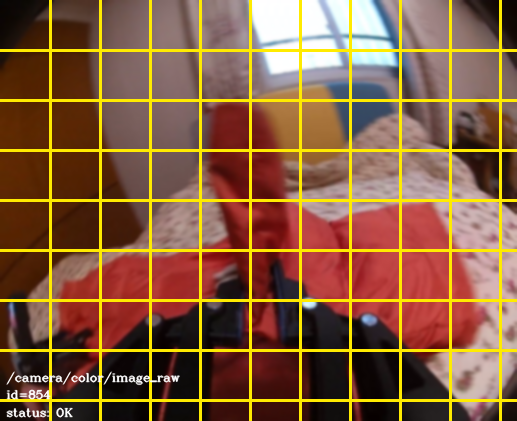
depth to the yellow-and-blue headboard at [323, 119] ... 84.7 cm.
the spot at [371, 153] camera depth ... 83.2 cm.
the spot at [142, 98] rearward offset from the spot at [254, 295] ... 101.5 cm.
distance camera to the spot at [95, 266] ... 45.2 cm.
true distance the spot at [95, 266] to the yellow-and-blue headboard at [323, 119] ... 110.5 cm.
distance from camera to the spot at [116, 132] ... 124.9 cm.
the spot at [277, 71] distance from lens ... 116.2 cm.
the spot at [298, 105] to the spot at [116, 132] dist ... 145.4 cm.
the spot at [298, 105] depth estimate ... 85.1 cm.
